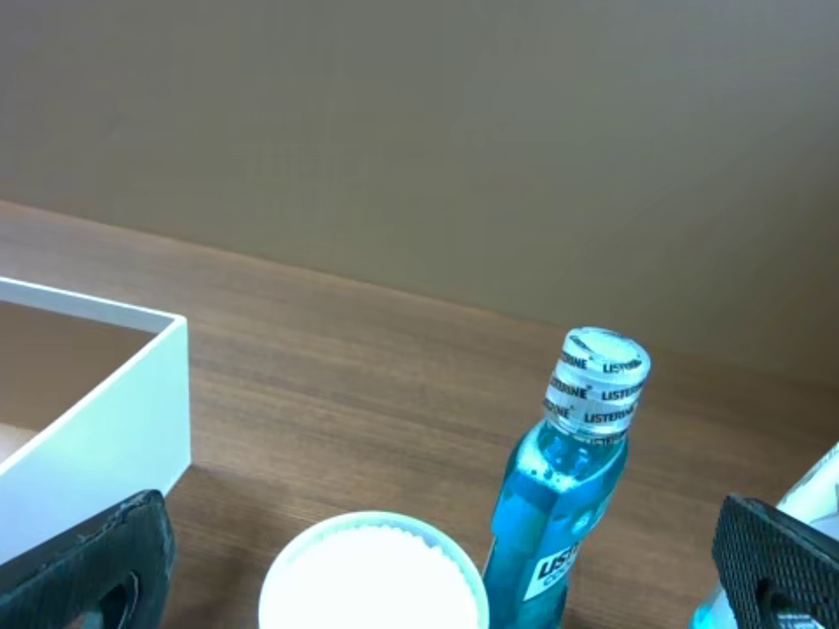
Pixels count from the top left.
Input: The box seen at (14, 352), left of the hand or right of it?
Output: Left
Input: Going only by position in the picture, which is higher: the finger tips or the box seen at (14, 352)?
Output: The box seen at (14, 352)
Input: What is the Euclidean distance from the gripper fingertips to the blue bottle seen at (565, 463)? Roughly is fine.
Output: Roughly 11 centimeters
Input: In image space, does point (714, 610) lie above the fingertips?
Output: No
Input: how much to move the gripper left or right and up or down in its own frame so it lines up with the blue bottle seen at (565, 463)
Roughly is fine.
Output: Right by 4 centimeters / down by 6 centimeters
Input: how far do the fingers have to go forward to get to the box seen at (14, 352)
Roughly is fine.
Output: Roughly 20 centimeters
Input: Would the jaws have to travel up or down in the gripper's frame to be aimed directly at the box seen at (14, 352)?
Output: Down
